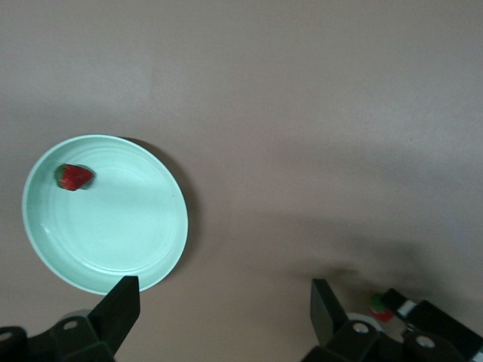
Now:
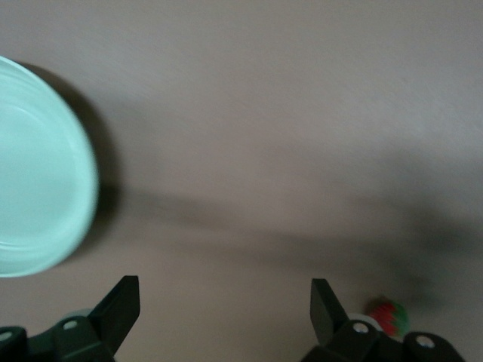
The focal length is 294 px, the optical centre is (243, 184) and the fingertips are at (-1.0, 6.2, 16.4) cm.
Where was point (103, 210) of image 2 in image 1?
[190, 235]
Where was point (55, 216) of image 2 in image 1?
[157, 242]
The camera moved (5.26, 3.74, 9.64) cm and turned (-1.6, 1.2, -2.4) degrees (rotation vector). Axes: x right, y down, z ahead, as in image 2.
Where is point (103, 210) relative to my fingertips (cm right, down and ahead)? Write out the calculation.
Match in image 1: (190, 235)
Lens distortion: small
Corrected for the turn = (190, 235) rotated by (1.6, -1.2, 2.4) degrees = (182, 224)
Parallax in x = 182 − 103 = 79 px
Pixels from centre = 182 − 243 = -61 px
Depth = (focal length × move right − pixels from centre × move ahead) / parallax = (294 × 5.26 − (-61) × 9.64) / 79 = (1546.44 − (-588.04)) / 79 = 2134.48 / 79 = 27.0 cm
Right of the camera = (x − centre x) × depth / focal length = (103 − 243) × 27.0 / 294 = -12.9 cm
Down from the camera = (y − centre y) × depth / focal length = (210 − 184) × 27.0 / 294 = 2.4 cm
Offset = (right, down, depth) − fingertips = (-12.9, 2.4, 27.0) − (-1.0, 6.2, 16.4) = (-11.9, -3.8, 10.6) cm
Between the fingers? no
